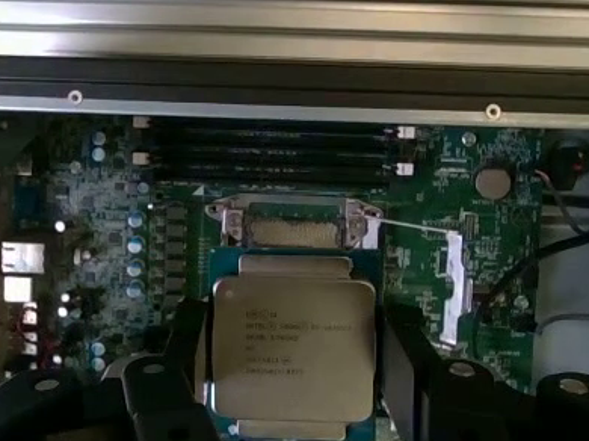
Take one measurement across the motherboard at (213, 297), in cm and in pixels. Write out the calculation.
Real size ≈ 29.0 cm
Edge pixels: (35, 291), (533, 308)
Size in the image = √((533 - 35)² + (308 - 291)²) = 498 px
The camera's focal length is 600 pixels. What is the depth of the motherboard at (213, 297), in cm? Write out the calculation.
Depth = focal length × real size / size in the image = 600 × 29.0 / 498 = 34.9 cm
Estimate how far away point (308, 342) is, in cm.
13.9
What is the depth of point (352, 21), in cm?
36.5
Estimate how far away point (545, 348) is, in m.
0.36
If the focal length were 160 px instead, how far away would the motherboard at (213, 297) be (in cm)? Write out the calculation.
Depth = focal length × real size / size in the image = 160 × 29.0 / 498 = 9.3 cm
